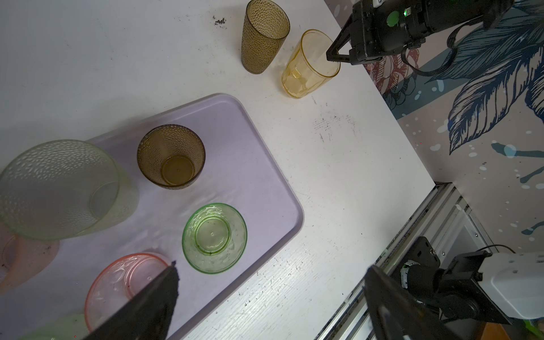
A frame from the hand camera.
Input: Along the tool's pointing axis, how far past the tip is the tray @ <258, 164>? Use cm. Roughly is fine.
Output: 25 cm.
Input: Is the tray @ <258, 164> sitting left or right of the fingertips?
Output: Left.
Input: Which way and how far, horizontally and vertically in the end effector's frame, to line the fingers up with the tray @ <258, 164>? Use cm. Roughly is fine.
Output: Left 2 cm, down 7 cm.
